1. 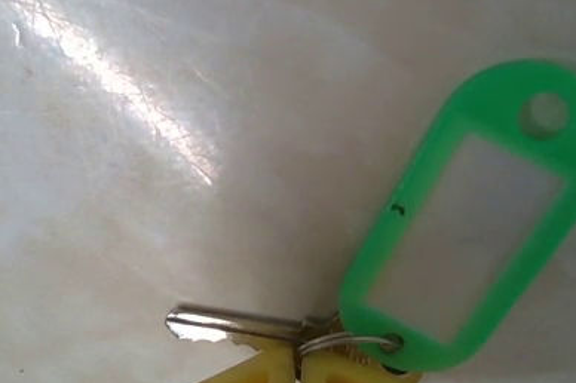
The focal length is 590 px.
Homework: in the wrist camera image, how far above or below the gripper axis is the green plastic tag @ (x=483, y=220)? up 3.0 centimeters
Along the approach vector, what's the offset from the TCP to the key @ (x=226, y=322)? roughly 0.5 centimeters
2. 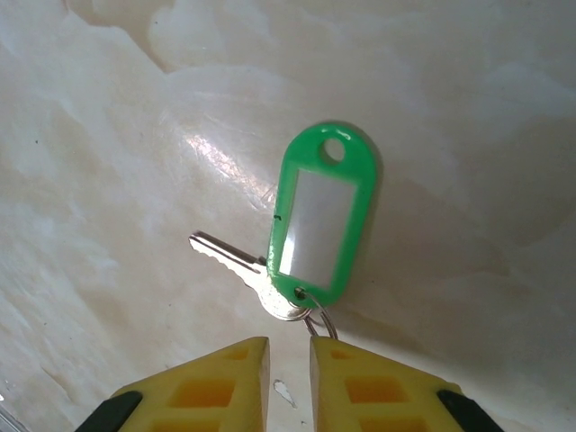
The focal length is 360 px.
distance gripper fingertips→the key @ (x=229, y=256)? roughly 3.2 centimeters
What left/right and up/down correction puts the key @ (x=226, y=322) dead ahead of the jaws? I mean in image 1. left 1.2 centimeters, then up 0.7 centimeters
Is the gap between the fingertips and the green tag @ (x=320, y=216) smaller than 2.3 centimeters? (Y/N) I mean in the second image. N
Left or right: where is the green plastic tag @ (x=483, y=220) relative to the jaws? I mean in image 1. right
